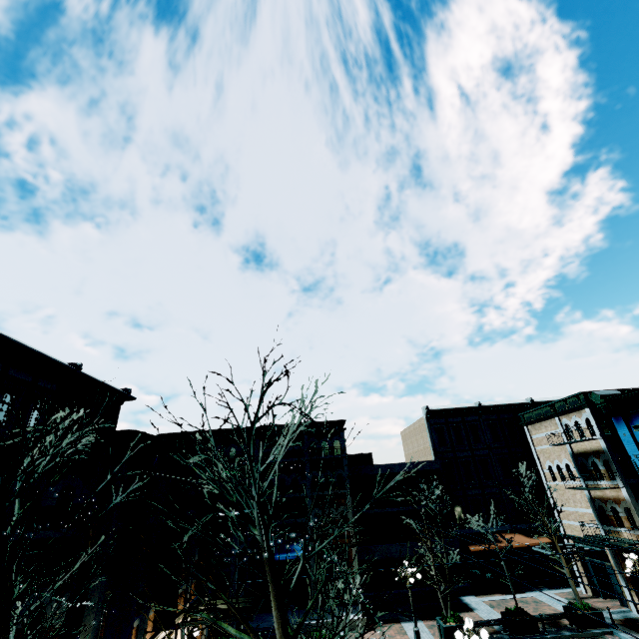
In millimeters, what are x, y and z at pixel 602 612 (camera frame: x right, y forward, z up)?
(15144, 17094, -15678)

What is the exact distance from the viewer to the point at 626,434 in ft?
58.1

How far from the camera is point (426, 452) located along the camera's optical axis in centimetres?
3319

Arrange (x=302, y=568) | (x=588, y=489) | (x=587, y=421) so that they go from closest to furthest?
(x=302, y=568)
(x=588, y=489)
(x=587, y=421)

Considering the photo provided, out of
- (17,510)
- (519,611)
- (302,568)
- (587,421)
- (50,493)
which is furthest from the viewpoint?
(587,421)

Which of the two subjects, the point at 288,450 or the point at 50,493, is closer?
the point at 50,493

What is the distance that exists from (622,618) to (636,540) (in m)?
4.36

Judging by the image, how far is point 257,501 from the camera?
5.46m

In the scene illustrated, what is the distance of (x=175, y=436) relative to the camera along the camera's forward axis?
26.4 m

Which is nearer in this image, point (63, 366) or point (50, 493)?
point (50, 493)

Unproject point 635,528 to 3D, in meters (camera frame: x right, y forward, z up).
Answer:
(17.94, 18.14, -11.88)

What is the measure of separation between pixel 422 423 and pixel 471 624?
974 inches

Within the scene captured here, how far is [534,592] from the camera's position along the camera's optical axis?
22547mm

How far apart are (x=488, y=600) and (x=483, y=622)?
5666mm

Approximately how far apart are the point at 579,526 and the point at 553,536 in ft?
16.9

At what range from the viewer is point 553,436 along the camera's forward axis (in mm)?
23750

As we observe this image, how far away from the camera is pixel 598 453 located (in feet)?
65.7

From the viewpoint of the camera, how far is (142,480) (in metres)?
10.0

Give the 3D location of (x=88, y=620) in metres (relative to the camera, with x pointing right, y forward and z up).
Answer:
(-6.05, 8.36, -7.88)

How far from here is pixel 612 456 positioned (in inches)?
749

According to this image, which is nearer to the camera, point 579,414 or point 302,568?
point 302,568

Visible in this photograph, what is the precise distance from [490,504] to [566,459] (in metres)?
7.84

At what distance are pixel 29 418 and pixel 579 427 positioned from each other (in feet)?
104
